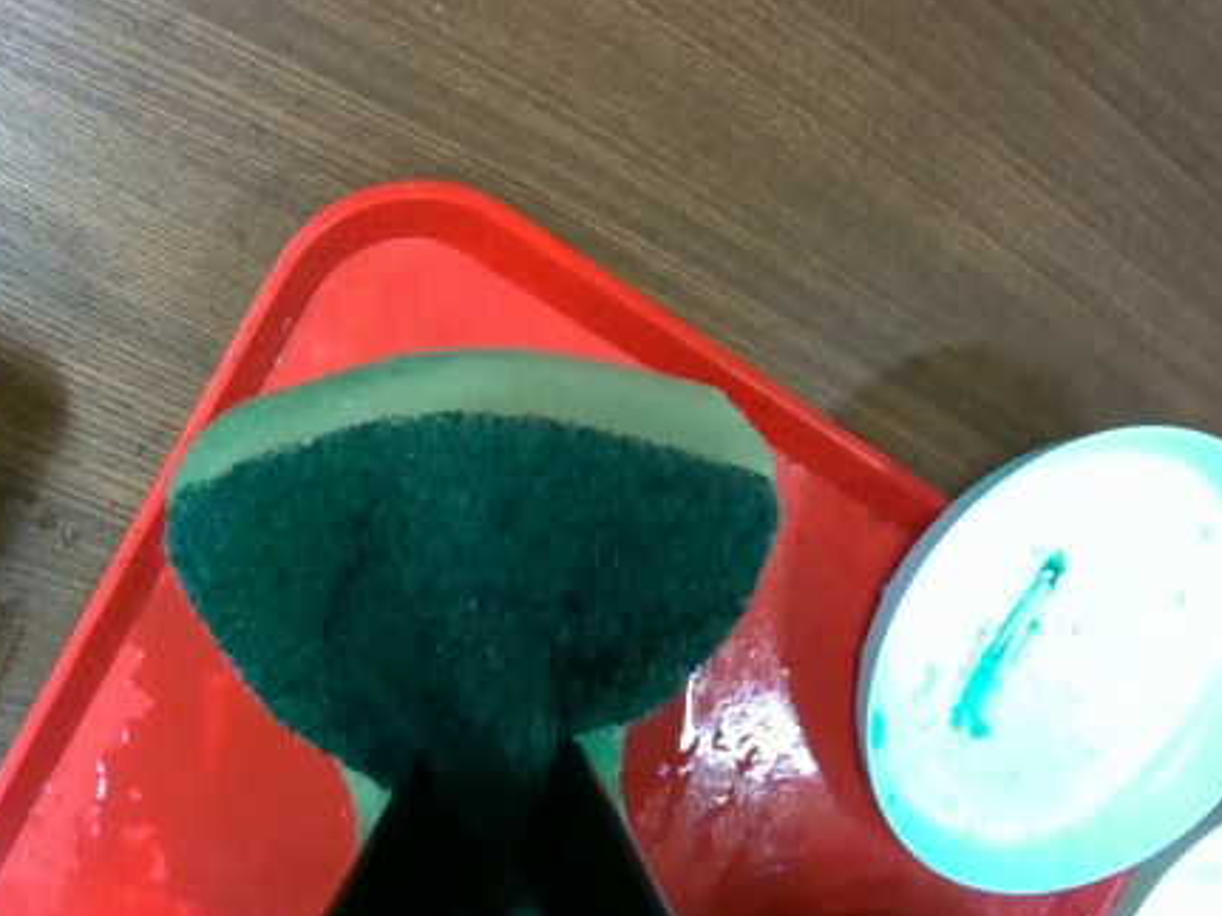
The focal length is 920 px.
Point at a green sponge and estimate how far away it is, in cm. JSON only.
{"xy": [477, 523], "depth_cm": 8.2}
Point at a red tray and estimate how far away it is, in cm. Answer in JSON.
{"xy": [154, 852], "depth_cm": 27.7}
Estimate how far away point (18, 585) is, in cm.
25.8
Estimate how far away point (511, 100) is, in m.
0.28
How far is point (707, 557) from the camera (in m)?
0.09
